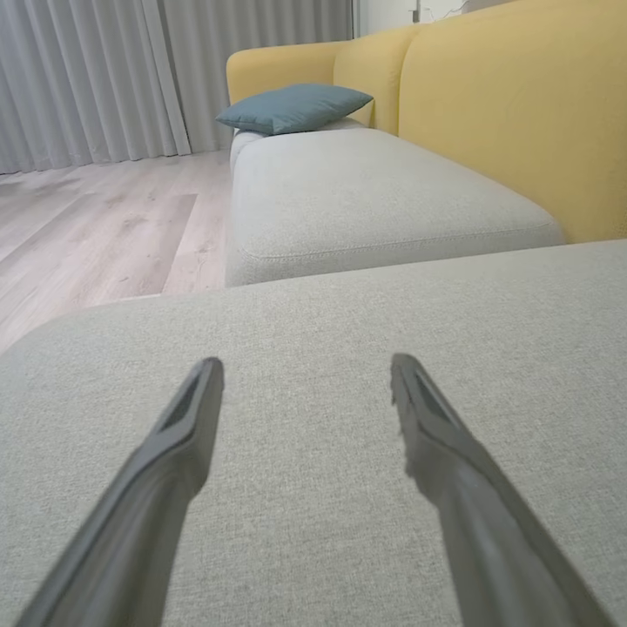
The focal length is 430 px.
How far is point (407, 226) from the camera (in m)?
0.669
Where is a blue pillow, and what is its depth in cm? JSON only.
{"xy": [299, 107], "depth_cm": 158.8}
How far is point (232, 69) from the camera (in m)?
2.542
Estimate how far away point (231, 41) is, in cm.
315.0
